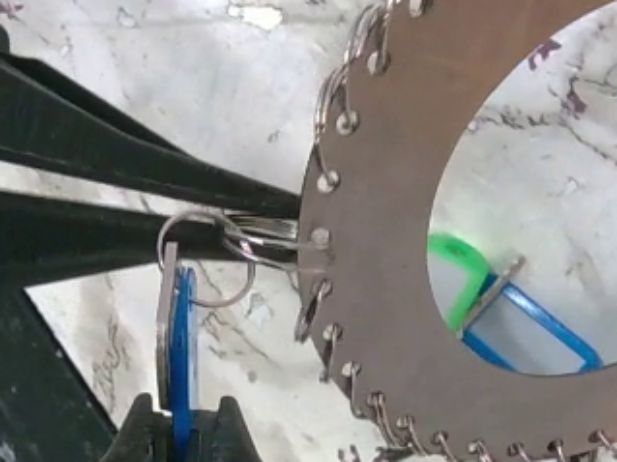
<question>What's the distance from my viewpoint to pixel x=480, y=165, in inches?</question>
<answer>9.0in</answer>
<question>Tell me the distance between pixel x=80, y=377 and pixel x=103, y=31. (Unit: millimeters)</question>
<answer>138mm</answer>
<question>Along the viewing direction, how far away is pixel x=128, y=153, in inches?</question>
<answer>5.2in</answer>
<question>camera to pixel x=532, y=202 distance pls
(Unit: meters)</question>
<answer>0.222m</answer>
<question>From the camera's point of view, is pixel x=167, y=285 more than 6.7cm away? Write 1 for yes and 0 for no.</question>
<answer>1</answer>
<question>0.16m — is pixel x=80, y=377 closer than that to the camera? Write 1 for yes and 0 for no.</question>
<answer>0</answer>
